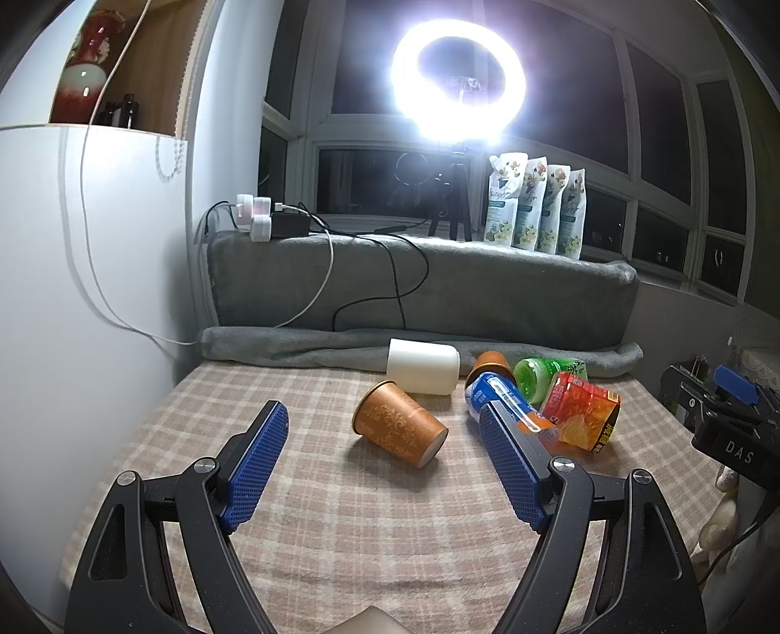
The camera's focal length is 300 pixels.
What camera-frame translation would place the brown patterned paper cup at [388, 417] exactly where the white cup at [420, 368] is (left/right, up/down, forward/back)? Give it in cm. Use signs: + is right and down and forward. Format: JSON

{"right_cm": 4.4, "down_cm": -3.4, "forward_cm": 10.1}

With an aperture of 5 cm, is the gripper too narrow for the white cup at [420, 368]? Format: JSON

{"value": true}

